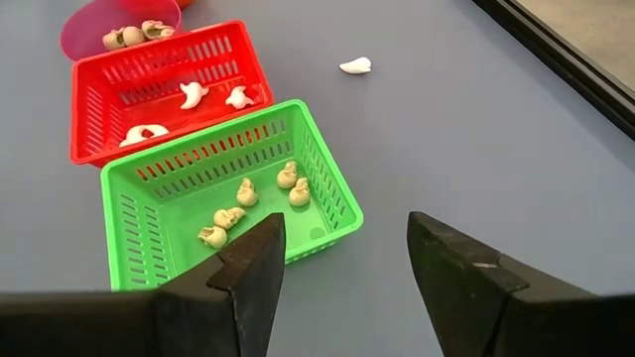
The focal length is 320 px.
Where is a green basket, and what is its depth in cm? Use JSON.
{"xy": [169, 184], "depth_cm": 25.1}
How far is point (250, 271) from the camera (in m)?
0.067
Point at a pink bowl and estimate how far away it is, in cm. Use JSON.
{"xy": [104, 15], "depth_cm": 34.4}
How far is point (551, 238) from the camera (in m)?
0.241
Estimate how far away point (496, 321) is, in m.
0.062
